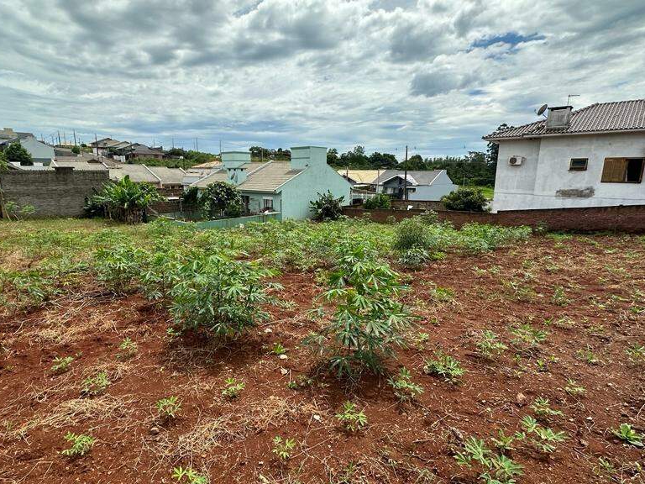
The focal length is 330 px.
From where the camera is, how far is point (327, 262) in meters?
7.25

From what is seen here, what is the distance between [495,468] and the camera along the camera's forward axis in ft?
7.22

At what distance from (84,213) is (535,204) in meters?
21.8

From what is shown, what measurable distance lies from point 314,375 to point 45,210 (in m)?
19.2

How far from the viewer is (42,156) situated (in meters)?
41.6

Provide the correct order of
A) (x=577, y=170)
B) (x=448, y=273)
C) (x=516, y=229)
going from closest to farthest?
(x=448, y=273) < (x=516, y=229) < (x=577, y=170)

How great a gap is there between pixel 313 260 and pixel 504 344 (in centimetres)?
402

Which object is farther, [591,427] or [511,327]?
[511,327]

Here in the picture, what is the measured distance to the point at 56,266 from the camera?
545 centimetres

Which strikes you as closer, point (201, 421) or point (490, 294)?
point (201, 421)

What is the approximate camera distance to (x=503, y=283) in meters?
6.04

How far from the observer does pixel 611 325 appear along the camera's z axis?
4.33 metres

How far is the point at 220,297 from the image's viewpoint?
3304mm

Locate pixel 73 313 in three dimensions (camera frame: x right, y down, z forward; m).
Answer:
(-3.32, 0.94, 4.20)

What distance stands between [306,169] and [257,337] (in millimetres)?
15834

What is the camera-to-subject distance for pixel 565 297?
5326 millimetres

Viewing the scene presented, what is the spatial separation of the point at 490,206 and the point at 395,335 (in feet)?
62.6

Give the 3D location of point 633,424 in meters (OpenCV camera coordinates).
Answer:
(2.30, 1.36, 2.66)

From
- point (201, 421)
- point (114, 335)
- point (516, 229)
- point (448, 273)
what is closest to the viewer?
point (201, 421)

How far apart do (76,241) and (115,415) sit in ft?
25.4

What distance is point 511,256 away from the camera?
8.24 meters

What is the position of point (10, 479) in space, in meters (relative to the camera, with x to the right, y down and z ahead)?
(-1.97, 1.49, 1.96)

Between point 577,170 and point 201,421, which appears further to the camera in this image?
point 577,170
